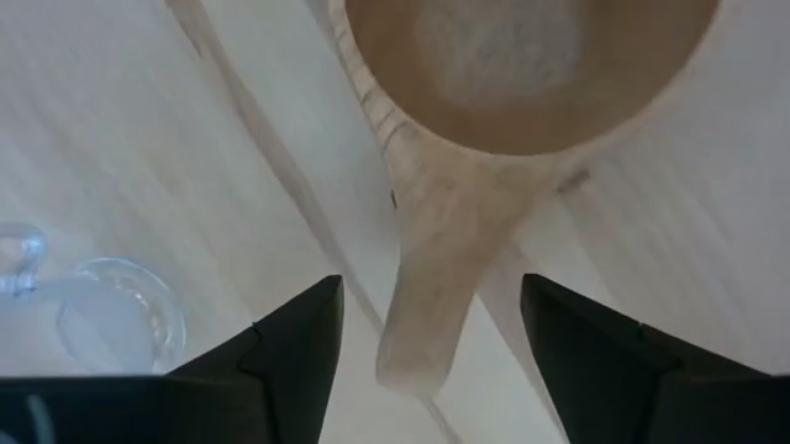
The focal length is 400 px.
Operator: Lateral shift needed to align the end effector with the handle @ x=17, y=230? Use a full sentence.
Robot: Taken left-right from the claw, the handle @ x=17, y=230 is located 18.9 cm to the left.
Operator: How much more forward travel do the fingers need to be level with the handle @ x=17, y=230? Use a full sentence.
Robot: Along the tool axis, the handle @ x=17, y=230 sits beyond the tool tip by 7.7 cm.
